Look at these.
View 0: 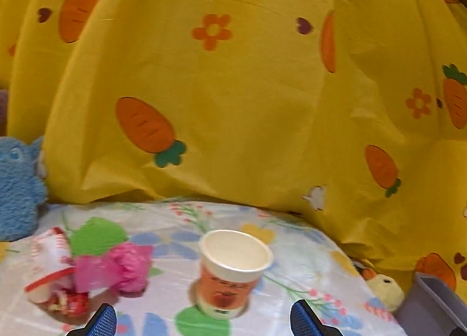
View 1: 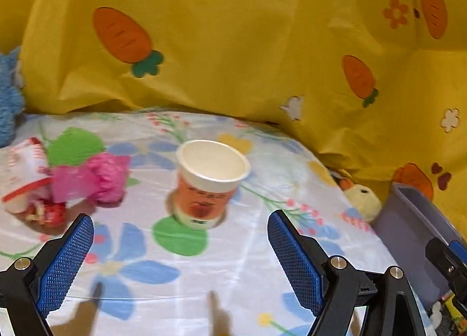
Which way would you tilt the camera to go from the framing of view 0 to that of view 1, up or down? down
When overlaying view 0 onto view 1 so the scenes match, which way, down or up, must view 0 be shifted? up
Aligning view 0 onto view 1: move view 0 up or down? up
